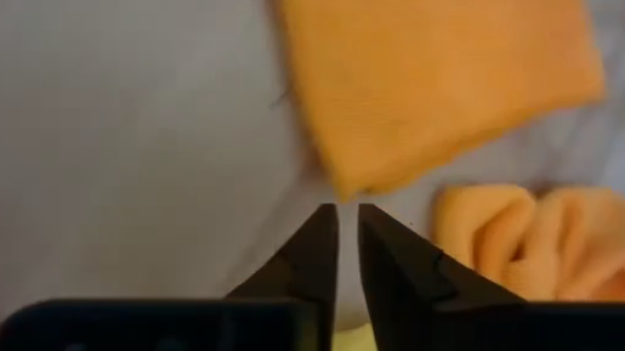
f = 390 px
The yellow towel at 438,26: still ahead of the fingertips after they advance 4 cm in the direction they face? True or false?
true
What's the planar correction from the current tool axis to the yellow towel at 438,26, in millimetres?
In the tool frame, pointing the fingers straight at the yellow towel at 438,26 calls for a shift of 39 mm to the right and 51 mm up.
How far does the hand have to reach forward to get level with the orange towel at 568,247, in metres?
Around 0.067 m forward.
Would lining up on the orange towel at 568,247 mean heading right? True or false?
true
